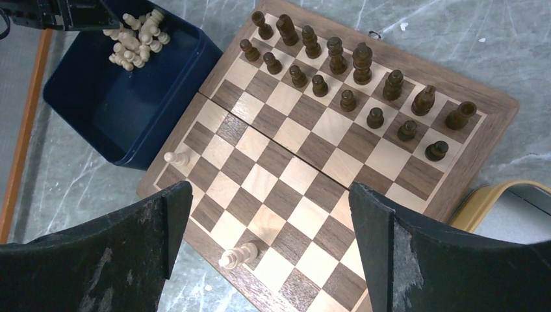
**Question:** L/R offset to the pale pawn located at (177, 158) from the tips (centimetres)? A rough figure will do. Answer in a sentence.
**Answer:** The off-center distance of the pale pawn located at (177, 158) from the gripper centerline is 11 cm left.

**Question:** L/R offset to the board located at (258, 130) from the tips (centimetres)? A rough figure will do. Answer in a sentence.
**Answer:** The off-center distance of the board located at (258, 130) from the gripper centerline is 2 cm left.

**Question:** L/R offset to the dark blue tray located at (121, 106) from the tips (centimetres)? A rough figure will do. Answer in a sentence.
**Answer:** The off-center distance of the dark blue tray located at (121, 106) from the gripper centerline is 22 cm left.

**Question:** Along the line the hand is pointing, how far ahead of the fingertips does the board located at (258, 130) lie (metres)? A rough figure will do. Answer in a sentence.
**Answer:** To be level with the board located at (258, 130), the gripper must still advance 0.13 m.

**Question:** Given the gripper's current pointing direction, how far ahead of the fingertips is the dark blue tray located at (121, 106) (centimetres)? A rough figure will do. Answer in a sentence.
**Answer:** Depth-wise, along the approach, the dark blue tray located at (121, 106) lies in front of the fingers by 23 cm.

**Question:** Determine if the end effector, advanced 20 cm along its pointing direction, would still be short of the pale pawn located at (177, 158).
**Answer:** No

